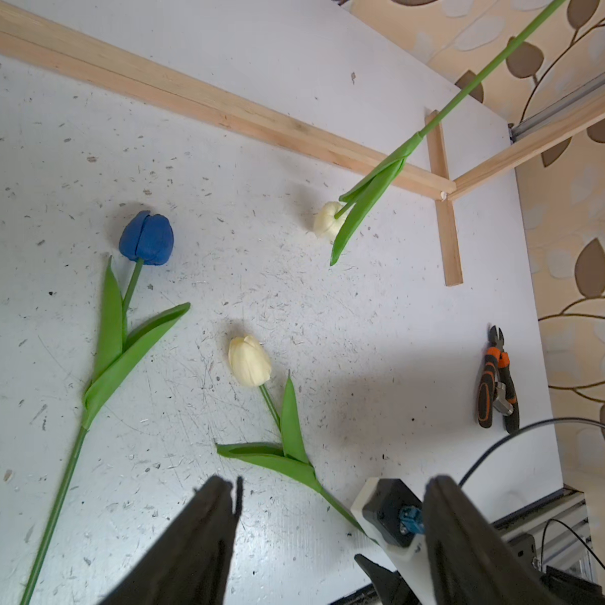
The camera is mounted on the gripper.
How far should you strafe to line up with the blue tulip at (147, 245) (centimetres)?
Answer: About 14.6 cm left.
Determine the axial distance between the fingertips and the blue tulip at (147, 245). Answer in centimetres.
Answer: Around 19.5 cm to go.
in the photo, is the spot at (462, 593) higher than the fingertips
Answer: No.
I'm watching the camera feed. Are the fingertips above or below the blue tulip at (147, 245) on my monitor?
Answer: In the image, the fingertips are below the blue tulip at (147, 245).
